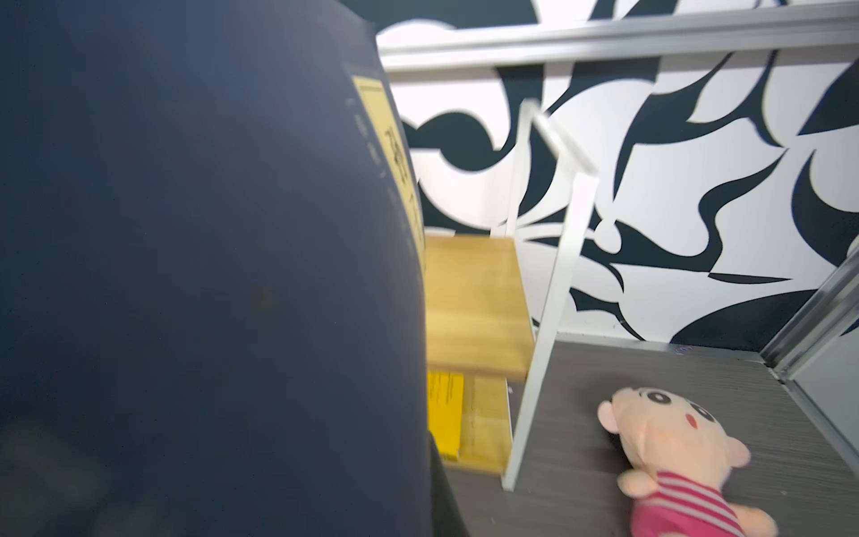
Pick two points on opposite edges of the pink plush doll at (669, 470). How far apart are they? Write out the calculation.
Actual size ≈ 14.8 cm
Opposite edges: (618, 485), (747, 448)
Apparent size = sqrt((747 - 618)^2 + (485 - 448)^2) = 134 px
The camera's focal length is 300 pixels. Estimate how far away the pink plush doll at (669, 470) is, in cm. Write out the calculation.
Distance from the camera = focal length * actual size / apparent size = 300 * 14.8 / 134 = 33.1 cm
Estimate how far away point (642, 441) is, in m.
0.334
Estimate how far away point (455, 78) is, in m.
0.381
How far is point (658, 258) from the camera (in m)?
0.464
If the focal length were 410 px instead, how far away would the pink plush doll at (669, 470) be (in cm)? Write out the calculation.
Distance from the camera = focal length * actual size / apparent size = 410 * 14.8 / 134 = 45.3 cm
